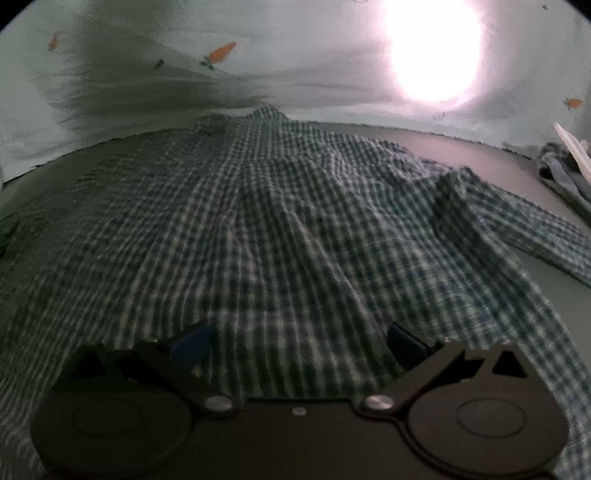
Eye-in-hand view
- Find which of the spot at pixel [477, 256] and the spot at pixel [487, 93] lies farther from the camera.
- The spot at pixel [487, 93].
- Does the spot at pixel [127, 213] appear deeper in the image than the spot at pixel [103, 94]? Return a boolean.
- False
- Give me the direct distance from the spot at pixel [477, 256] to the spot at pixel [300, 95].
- 434 mm.
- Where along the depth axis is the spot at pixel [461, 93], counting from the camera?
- 446 mm.
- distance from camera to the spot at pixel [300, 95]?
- 458 mm.
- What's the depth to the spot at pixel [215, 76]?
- 417 mm.
